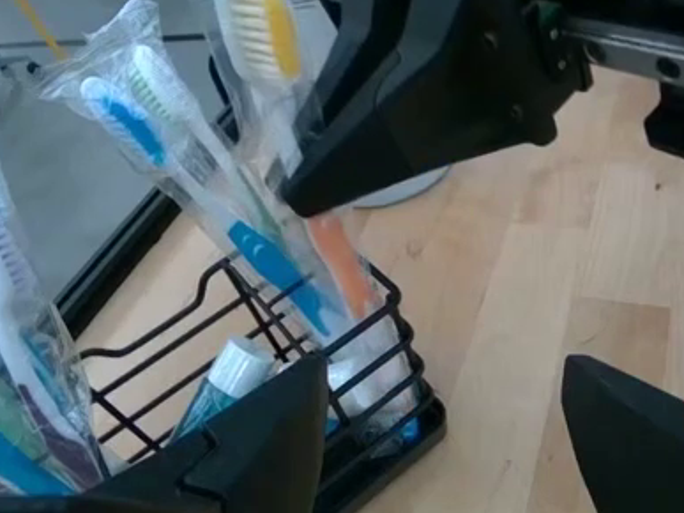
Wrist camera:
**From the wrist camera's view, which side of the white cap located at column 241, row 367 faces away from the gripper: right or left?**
Left

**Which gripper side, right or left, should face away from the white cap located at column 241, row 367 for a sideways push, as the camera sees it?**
Right

